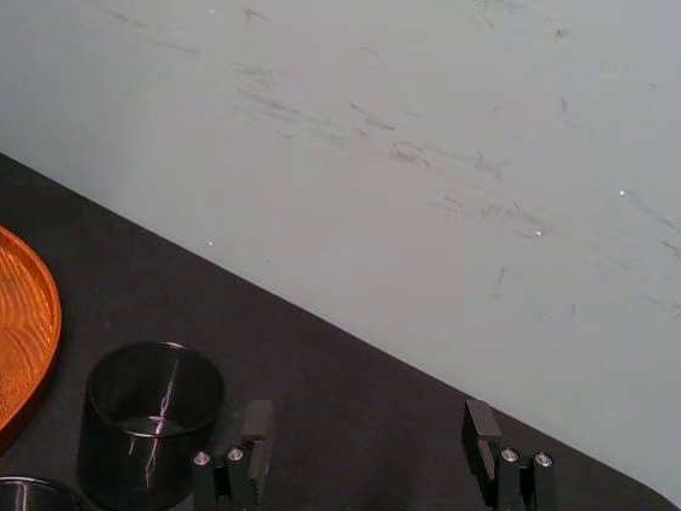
The range from the camera to the surface at (51, 492) is nineteen centimetres.
The photo places the surface at (587, 229) at a depth of thirty-five centimetres.
The direct distance between the surface at (316, 140) and the surface at (581, 13) works out to twenty-one centimetres.
The depth at the surface at (581, 13) is thirty-one centimetres.
From where the picture was taken, the surface at (172, 326) is about thirty-seven centimetres away.
The photo places the surface at (316, 140) at a depth of forty centimetres.
